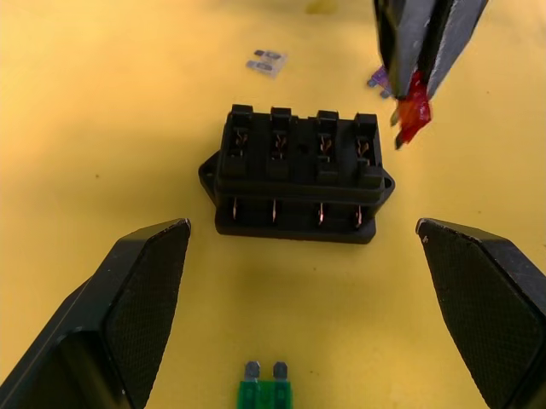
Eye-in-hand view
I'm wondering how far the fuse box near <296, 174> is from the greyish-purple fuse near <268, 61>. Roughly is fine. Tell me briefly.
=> Best guess: 9 cm.
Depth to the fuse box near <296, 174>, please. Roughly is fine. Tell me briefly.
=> 12 cm from the camera.
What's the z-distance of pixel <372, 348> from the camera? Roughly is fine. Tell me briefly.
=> 11 cm or so.
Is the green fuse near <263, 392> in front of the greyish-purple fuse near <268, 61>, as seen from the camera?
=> Yep
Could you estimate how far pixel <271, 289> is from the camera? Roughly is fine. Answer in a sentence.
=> Its depth is about 13 cm.
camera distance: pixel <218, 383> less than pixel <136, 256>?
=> Nope
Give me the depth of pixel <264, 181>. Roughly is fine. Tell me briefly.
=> 12 cm or so.
